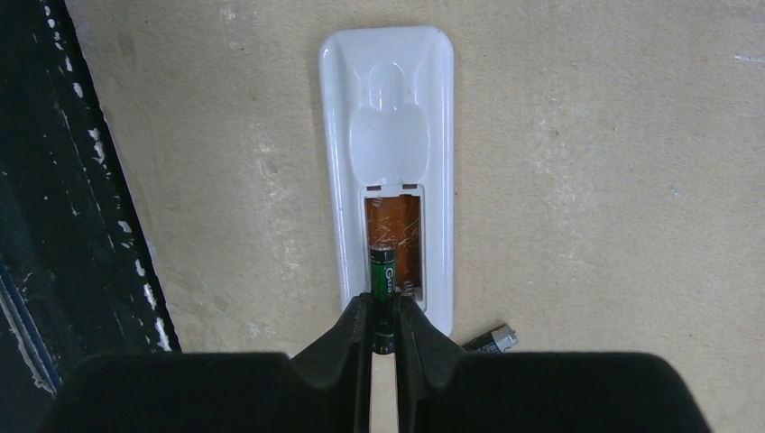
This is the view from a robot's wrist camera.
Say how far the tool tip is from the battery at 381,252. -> approximately 17mm
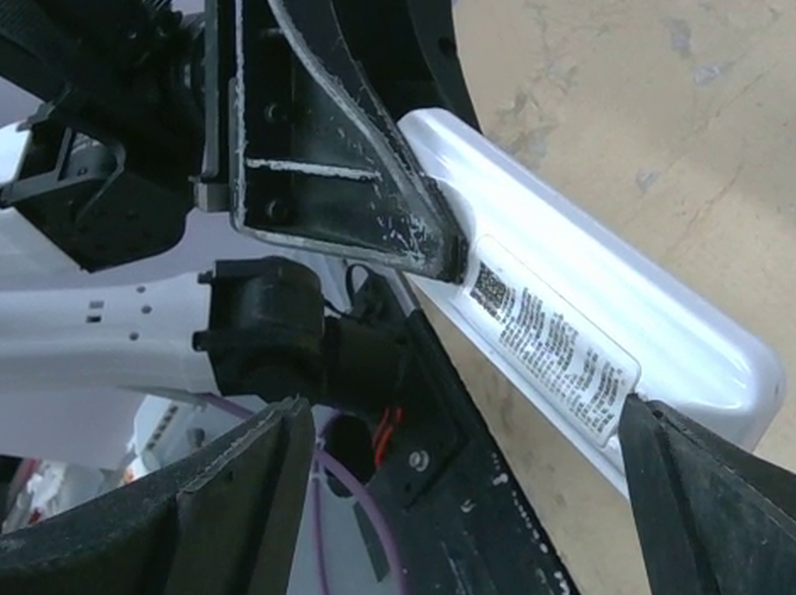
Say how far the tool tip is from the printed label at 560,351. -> approximately 29mm
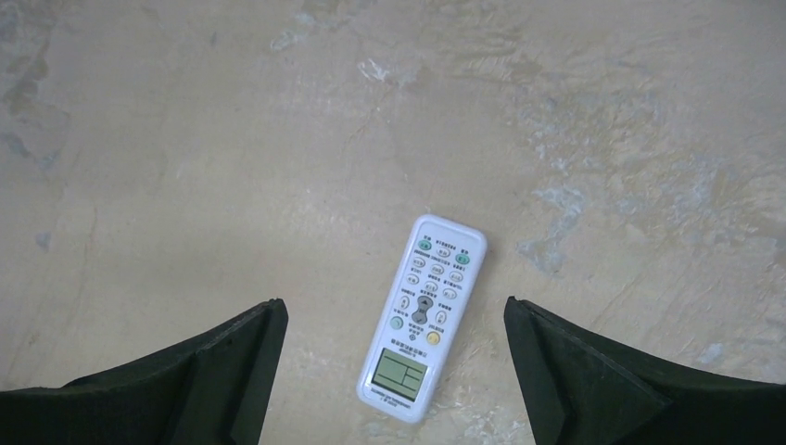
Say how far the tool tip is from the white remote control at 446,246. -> approximately 111mm
